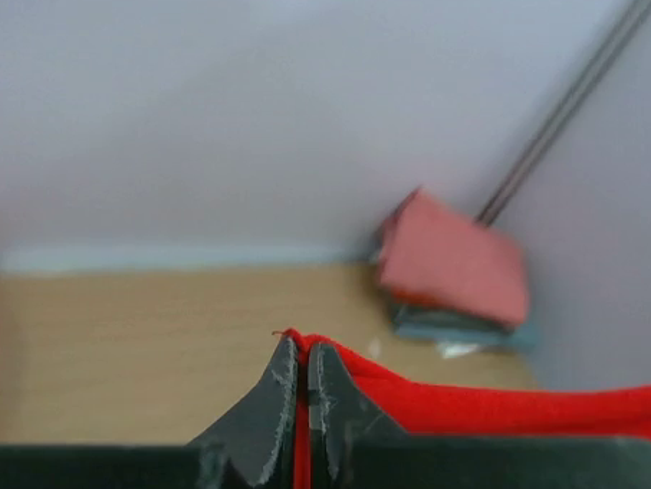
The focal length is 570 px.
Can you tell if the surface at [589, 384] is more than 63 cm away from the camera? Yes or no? yes
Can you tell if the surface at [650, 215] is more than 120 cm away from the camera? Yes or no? no
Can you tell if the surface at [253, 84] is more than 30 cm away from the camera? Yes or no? yes
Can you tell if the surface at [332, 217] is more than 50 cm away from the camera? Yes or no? yes
